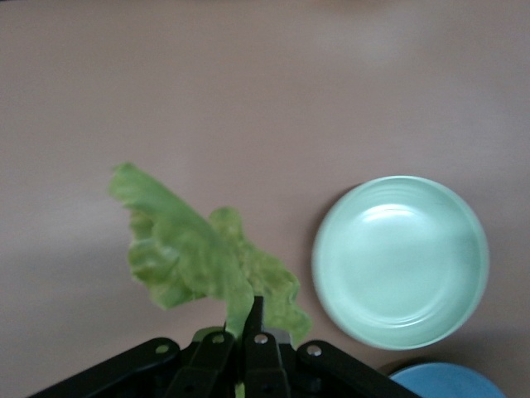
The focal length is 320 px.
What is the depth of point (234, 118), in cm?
38.0
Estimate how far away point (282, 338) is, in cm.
13.8
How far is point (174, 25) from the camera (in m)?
0.38
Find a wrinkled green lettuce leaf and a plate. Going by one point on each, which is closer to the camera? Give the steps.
Wrinkled green lettuce leaf: at (186, 259), depth ≈ 13.9 cm
Plate: at (402, 263), depth ≈ 36.9 cm
Comparison: 13.9 < 36.9
Answer: wrinkled green lettuce leaf
